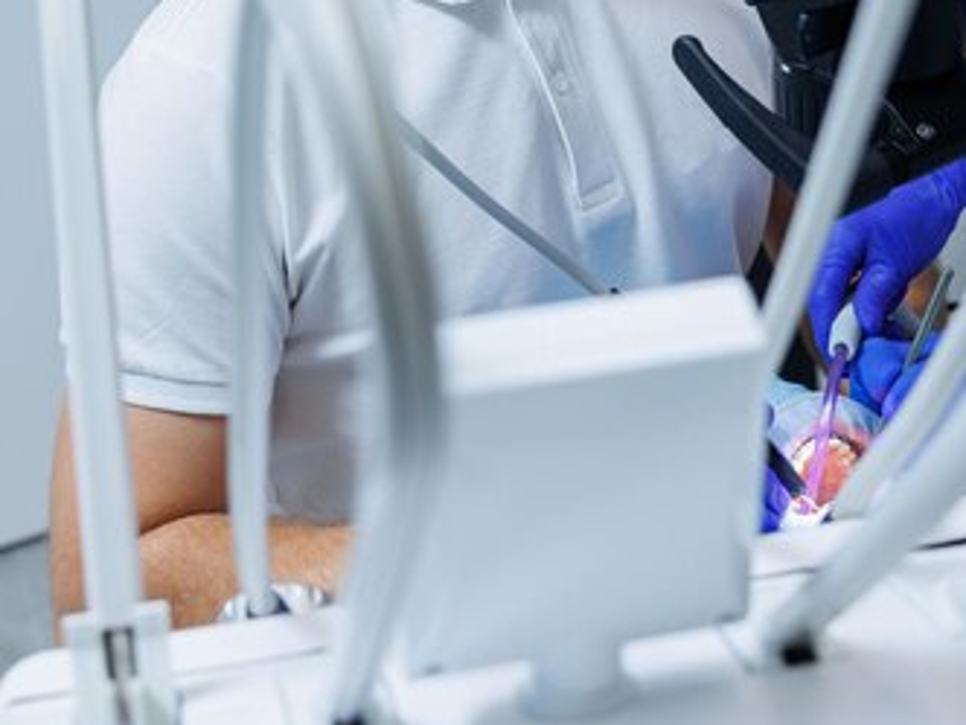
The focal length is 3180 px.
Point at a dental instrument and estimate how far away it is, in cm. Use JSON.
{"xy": [929, 315], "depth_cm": 192.8}
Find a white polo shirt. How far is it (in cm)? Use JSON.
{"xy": [475, 91], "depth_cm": 212.5}
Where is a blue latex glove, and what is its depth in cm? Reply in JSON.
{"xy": [891, 246], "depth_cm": 196.7}
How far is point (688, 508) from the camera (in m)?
1.19
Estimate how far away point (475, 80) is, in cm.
212.8
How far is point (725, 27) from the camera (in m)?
2.23
